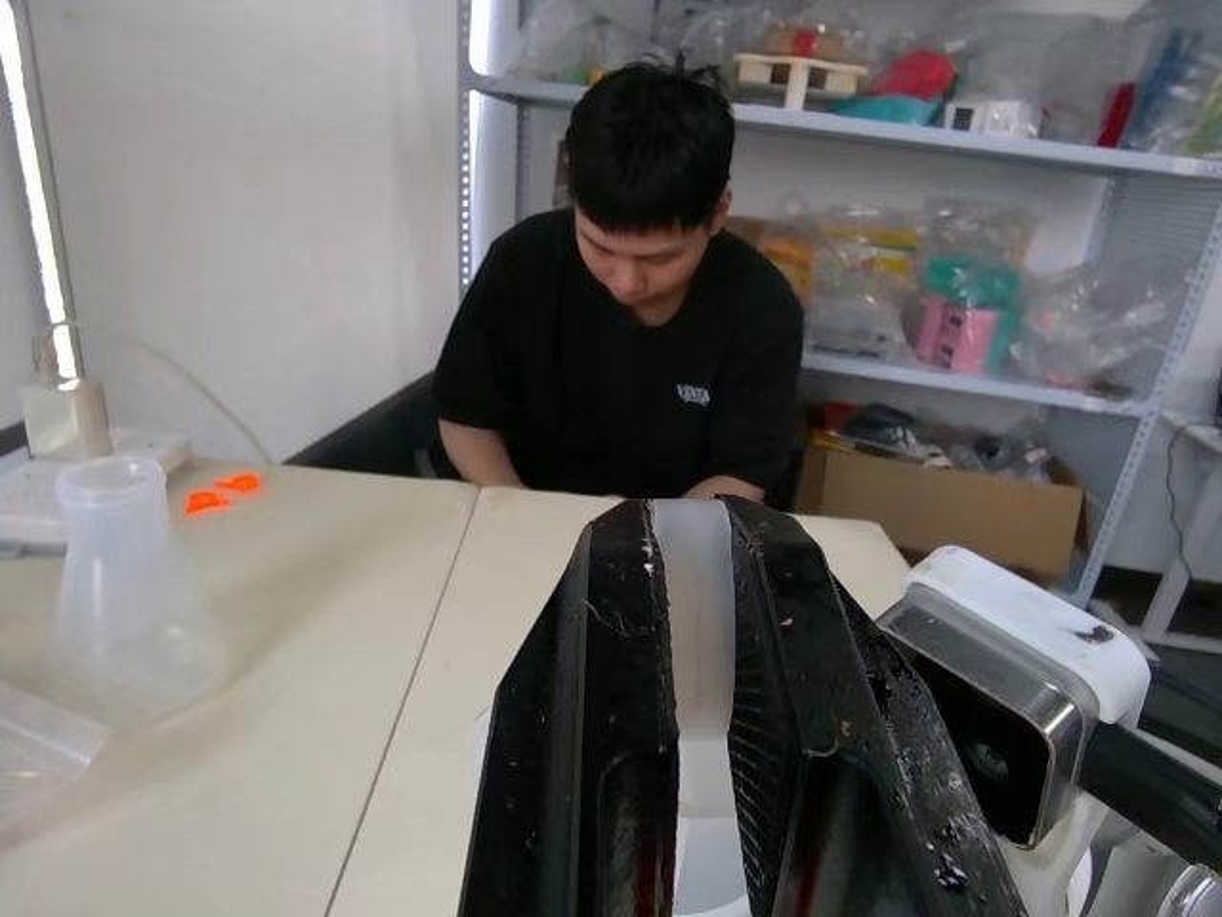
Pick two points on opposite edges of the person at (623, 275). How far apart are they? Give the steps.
True span ~ 39.4 cm
Opposite edges: (482, 264), (790, 288)
Apparent span = sqrt((790 - 482)**2 + (288 - 264)**2) = 309 px
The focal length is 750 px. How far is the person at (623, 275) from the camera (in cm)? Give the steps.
Depth = focal length * true span / apparent span = 750 * 39.4 / 309 = 95.6 cm
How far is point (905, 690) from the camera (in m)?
0.068
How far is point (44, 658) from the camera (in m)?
0.422
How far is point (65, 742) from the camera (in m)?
0.328
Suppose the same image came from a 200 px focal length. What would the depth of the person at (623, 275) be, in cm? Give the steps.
Depth = focal length * true span / apparent span = 200 * 39.4 / 309 = 25.5 cm
